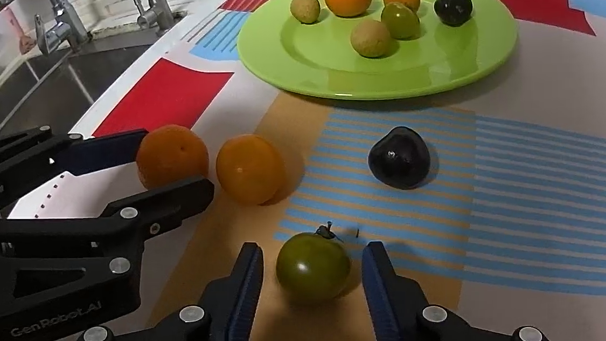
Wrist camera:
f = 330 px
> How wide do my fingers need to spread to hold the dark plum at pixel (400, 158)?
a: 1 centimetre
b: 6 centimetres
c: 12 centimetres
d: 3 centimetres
d
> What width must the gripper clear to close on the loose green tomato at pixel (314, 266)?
3 centimetres
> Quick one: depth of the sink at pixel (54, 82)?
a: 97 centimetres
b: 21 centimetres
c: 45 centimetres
c
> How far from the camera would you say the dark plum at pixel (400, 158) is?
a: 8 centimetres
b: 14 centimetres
b
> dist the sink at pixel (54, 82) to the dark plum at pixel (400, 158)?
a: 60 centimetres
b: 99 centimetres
a
